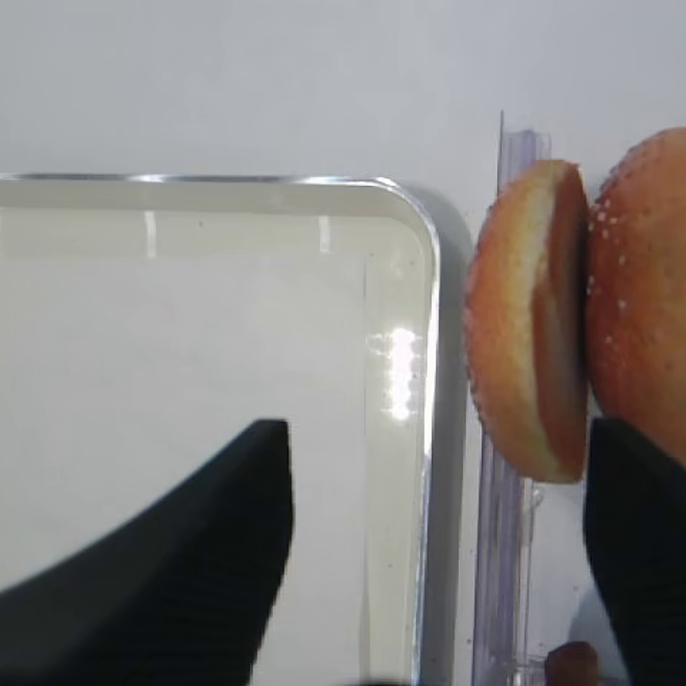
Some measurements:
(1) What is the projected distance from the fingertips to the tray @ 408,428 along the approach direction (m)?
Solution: 0.129 meters
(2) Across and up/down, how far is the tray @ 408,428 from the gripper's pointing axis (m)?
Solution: left 0.011 meters and down 0.068 meters
